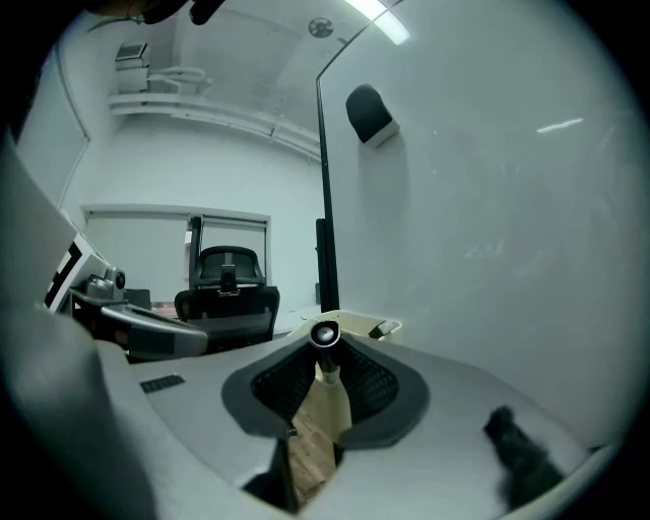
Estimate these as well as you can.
the whiteboard marker at pixel (322, 333) → point (219, 281) length: 69.5 centimeters
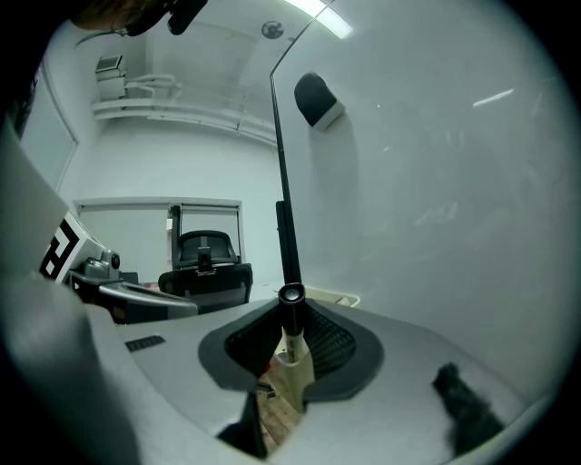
the whiteboard marker at pixel (291, 331) → point (370, 278) length: 9.5 centimeters
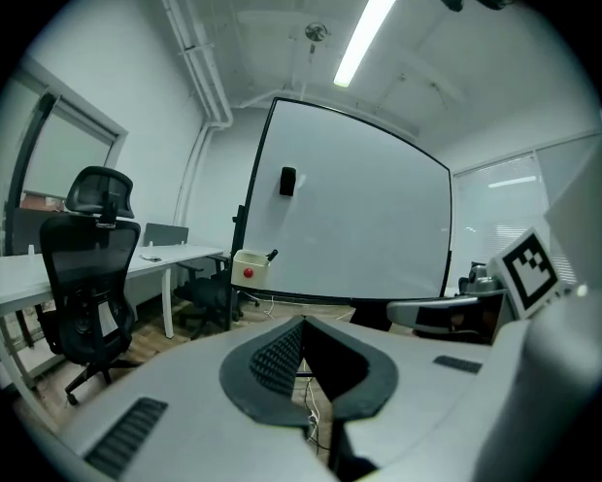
point (249, 144) → the dark marker at pixel (272, 255) length: 245.1 centimeters
